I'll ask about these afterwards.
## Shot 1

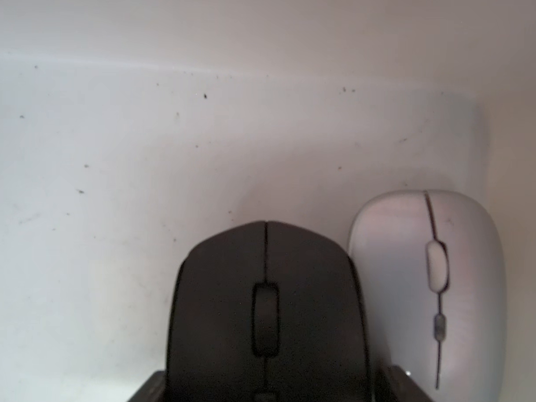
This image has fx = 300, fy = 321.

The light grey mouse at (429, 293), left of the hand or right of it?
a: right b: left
a
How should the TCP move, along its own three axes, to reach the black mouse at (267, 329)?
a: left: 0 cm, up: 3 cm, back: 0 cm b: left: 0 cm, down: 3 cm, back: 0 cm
a
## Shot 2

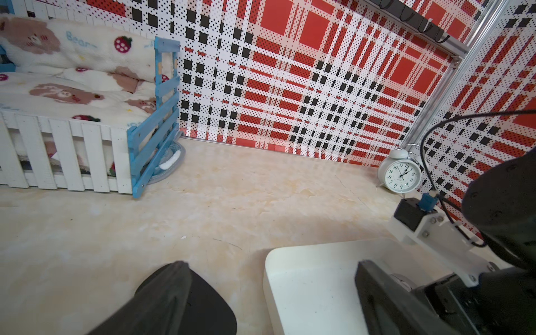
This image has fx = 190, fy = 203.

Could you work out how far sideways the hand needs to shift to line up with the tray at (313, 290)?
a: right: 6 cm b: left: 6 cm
a
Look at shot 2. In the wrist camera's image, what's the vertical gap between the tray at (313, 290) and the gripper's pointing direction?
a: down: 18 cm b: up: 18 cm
a
